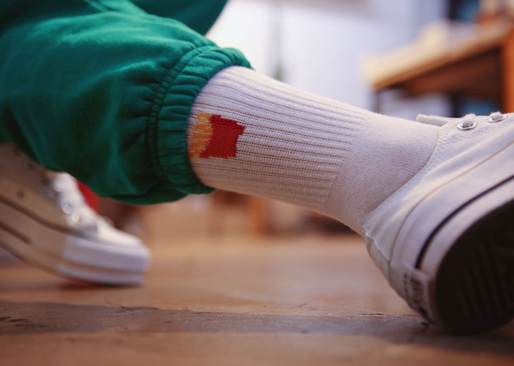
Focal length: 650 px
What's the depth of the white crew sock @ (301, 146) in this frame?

About 0.467 m

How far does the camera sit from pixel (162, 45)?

About 0.474 m

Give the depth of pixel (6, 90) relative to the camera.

About 0.498 m

